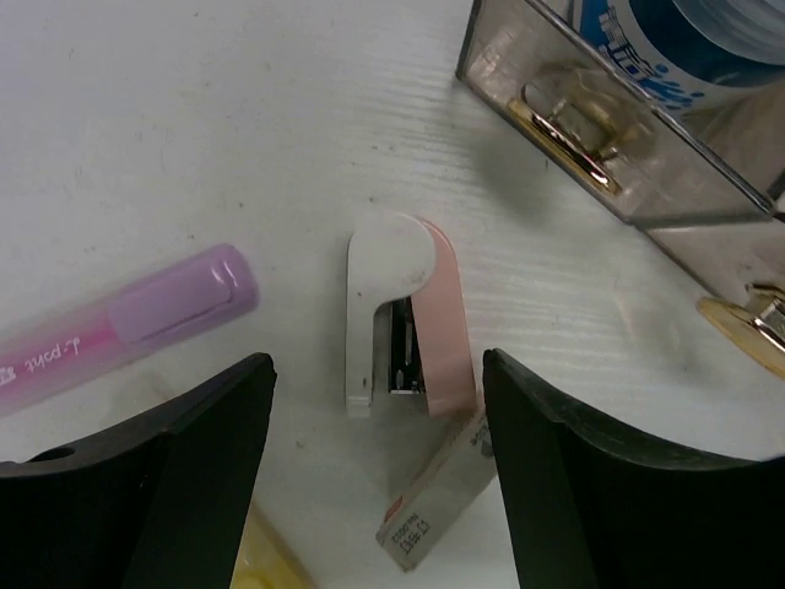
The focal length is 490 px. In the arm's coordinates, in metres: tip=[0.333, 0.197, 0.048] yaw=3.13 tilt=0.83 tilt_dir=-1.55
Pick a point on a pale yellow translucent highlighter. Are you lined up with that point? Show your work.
Pale yellow translucent highlighter: at (265, 565)
Spot straight below the gripper: (377, 360)
Offset right in the picture ≈ -0.043 m
Offset up in the picture ≈ -0.078 m
Picture right, in the arm's axes = (cos(yaw), sin(yaw)) = (cos(3.13), sin(3.13)) = (-1.000, 0.012)
Picture up, in the arm's axes = (-sin(yaw), cos(yaw)) = (-0.012, -1.000)
Move = offset right × picture right + offset up × picture up = -0.043 × (-1.000, 0.012) + (-0.078) × (-0.012, -1.000) = (0.044, 0.077) m
Target = tip + move = (0.333, 0.197) + (0.044, 0.077) = (0.377, 0.274) m
Distance to move = √(0.044² + 0.077²) = 0.089 m
Lined up (within 0.02 m)? 0.089 ≥ 0.02, so no
